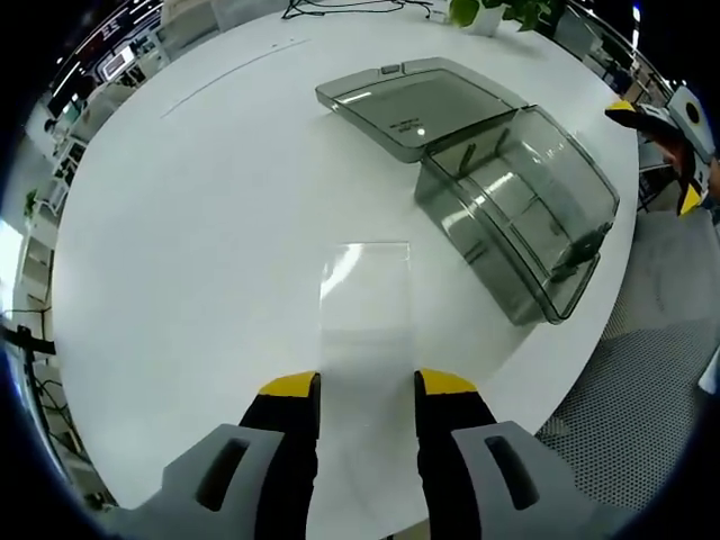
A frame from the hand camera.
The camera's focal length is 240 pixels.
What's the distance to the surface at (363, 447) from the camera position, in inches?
4.3 in
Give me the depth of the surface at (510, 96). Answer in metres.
0.152 m
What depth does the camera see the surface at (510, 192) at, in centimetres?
15.6 cm
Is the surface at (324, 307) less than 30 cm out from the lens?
yes
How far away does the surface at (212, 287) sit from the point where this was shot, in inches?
5.4 in
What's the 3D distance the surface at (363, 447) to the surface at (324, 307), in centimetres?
8.8 cm
